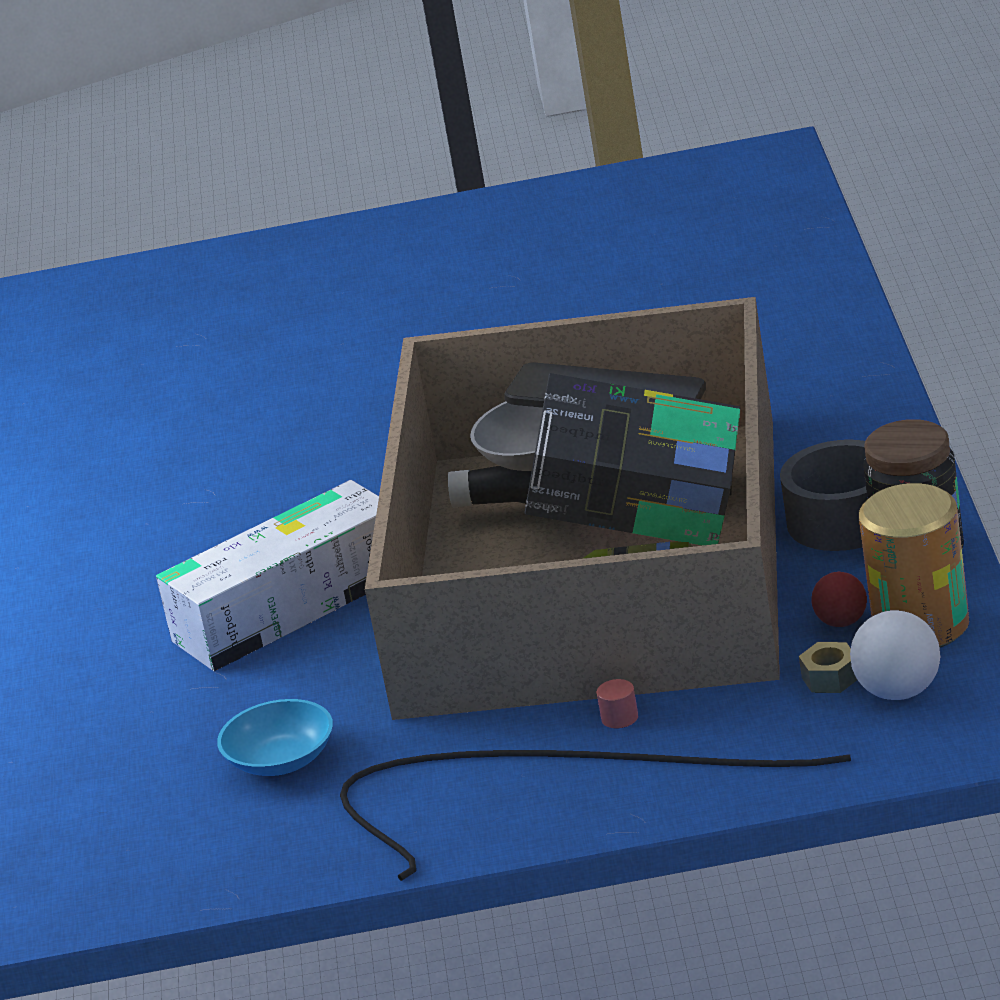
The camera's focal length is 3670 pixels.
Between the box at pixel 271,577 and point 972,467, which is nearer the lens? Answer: box at pixel 271,577
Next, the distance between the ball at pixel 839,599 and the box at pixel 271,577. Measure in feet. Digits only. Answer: 1.5
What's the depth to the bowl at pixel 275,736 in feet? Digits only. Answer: 9.3
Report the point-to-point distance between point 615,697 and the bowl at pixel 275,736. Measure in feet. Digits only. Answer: 0.9
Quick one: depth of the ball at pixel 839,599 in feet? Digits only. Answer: 9.2
